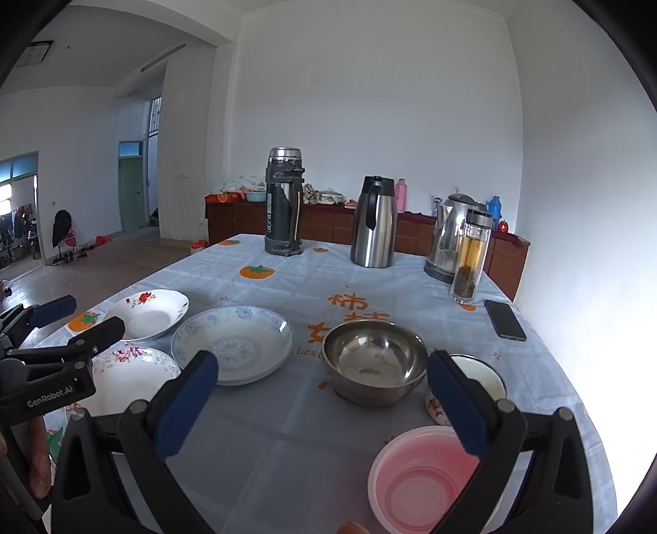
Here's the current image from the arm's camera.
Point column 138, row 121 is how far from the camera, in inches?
152.2 in

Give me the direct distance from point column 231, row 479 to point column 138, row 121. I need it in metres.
6.882 m

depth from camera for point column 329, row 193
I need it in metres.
2.532 m

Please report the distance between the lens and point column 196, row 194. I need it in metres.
3.162 m

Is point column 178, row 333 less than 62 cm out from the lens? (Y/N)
Y

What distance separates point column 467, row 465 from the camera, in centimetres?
15.2 cm

